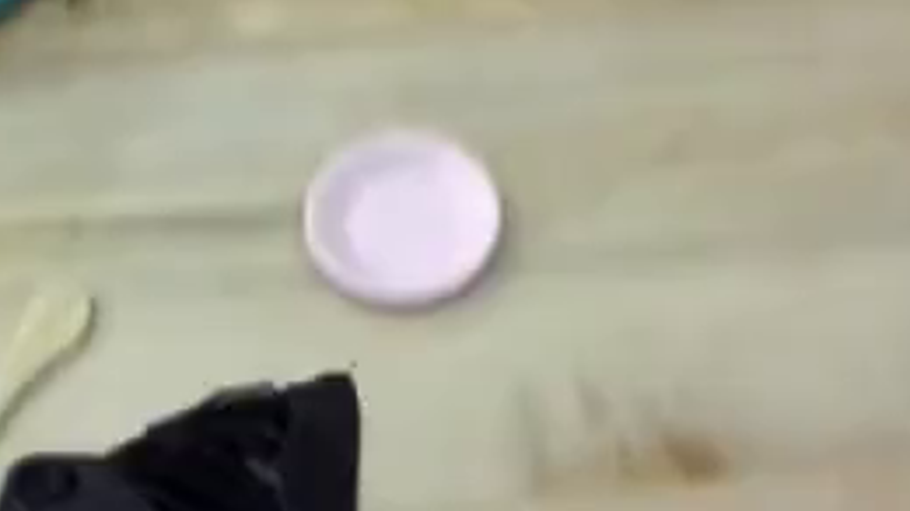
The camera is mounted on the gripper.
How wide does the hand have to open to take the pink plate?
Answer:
About 7.8 cm.
